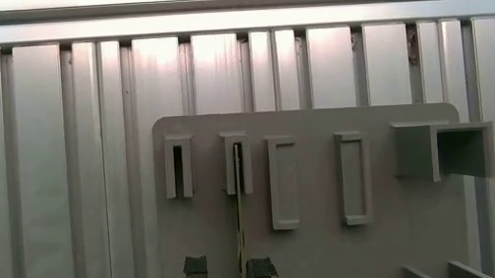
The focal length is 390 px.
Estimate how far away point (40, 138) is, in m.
0.26
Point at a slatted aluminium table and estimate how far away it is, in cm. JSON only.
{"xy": [37, 179], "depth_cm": 25.8}
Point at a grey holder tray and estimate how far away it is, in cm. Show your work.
Position in the image: (381, 267)
Edges: (160, 238), (465, 222)
Size in pixels = sqrt((465 - 160)^2 + (238 - 222)^2) = 305 px
True size ≈ 20.5 cm
Depth = focal length * true size / size in pixels = 390 * 20.5 / 305 = 26.2 cm
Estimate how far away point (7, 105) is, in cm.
26.2
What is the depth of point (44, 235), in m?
0.26
